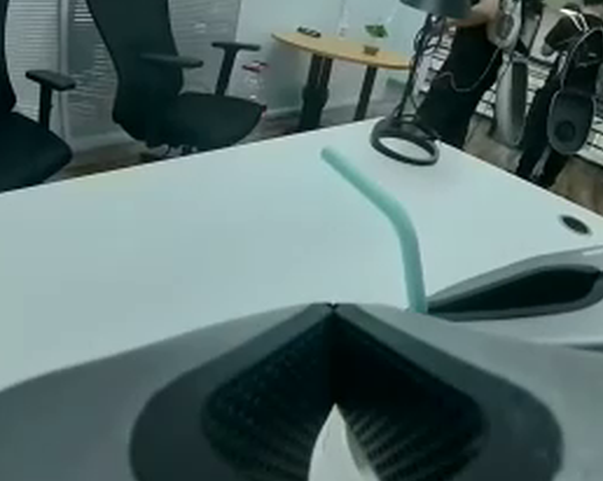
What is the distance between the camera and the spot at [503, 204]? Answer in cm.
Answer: 54 centimetres.
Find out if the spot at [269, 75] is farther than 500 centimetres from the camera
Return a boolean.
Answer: False
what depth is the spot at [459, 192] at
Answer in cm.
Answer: 55 centimetres.
